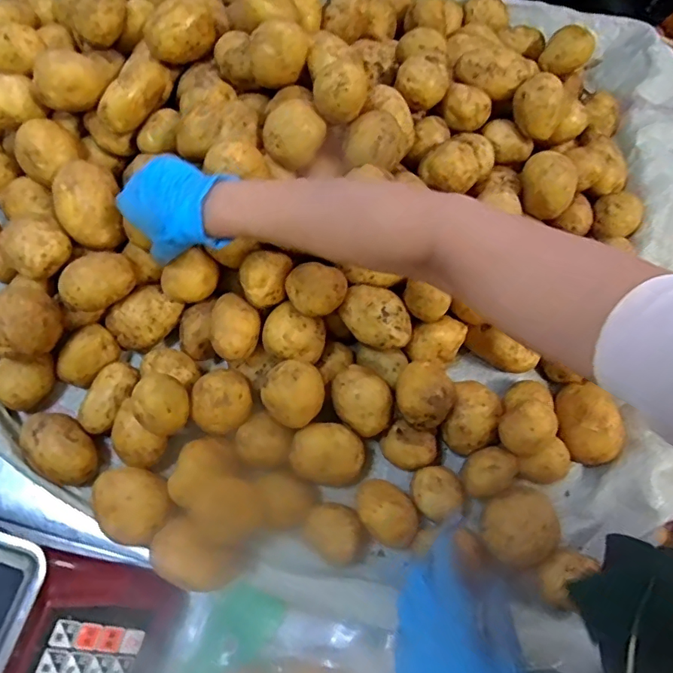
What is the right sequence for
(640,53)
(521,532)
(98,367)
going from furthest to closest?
(640,53), (98,367), (521,532)

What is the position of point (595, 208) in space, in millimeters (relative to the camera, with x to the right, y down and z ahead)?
(302, -150, 599)

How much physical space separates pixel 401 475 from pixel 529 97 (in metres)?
0.430

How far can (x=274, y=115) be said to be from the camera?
495mm

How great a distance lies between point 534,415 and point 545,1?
59.3cm

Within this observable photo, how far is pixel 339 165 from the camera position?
0.517m

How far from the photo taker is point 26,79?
0.565 meters

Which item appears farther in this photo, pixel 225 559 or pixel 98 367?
pixel 98 367

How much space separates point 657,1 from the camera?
0.720 meters

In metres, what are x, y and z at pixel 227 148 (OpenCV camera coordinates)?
(-0.100, -0.172, 0.469)

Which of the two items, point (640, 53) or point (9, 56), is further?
point (640, 53)

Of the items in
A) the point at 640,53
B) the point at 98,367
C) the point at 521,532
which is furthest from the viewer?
the point at 640,53

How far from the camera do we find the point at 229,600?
50.0cm

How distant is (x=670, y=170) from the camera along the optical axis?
59.9 centimetres

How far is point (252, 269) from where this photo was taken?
0.499m

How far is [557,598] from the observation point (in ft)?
1.554

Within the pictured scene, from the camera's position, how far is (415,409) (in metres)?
0.487

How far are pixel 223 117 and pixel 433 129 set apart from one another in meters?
0.229

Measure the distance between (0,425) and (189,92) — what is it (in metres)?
0.400

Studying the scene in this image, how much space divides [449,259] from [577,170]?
332 mm

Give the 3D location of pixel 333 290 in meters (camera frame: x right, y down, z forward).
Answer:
(-0.003, -0.044, 0.498)

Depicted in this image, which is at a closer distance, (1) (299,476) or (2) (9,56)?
(1) (299,476)

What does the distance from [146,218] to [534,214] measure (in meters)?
0.414
